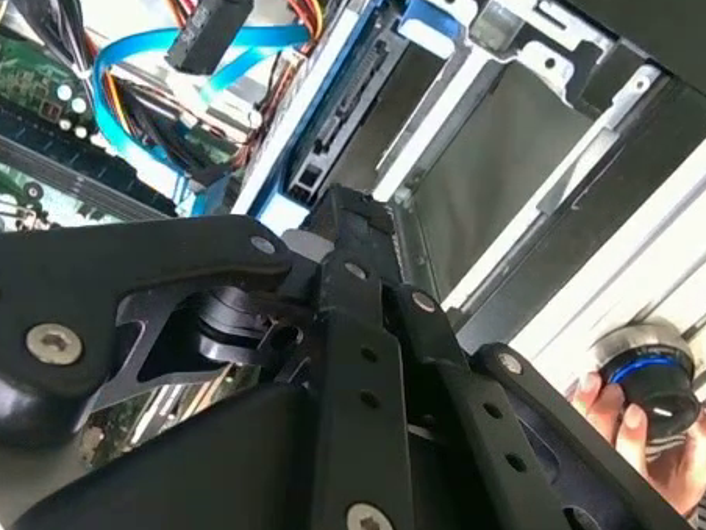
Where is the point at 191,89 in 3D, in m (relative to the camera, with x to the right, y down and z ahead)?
(-0.074, -0.080, 0.278)

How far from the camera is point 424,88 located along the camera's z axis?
0.636 ft

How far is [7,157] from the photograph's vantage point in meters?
0.326

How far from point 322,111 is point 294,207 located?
0.110 feet

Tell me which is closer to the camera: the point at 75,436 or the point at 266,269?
the point at 75,436

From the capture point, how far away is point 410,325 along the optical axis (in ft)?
0.390

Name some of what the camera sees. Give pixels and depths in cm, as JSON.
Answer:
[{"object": "disk", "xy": [335, 124], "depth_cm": 19.8}]

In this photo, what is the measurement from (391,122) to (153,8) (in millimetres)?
192

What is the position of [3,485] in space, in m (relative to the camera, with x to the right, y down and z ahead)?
(-0.036, 0.023, 0.061)

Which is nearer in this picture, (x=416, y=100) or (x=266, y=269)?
(x=266, y=269)

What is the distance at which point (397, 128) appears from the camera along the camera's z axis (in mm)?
201

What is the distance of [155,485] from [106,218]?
0.333 metres

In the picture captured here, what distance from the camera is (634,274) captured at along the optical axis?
421 millimetres

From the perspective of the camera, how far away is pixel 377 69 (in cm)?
19.0

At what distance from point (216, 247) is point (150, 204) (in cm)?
25.2

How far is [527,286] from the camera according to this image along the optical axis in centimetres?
20.9

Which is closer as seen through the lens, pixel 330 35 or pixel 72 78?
pixel 330 35

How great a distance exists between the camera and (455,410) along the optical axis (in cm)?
9.5
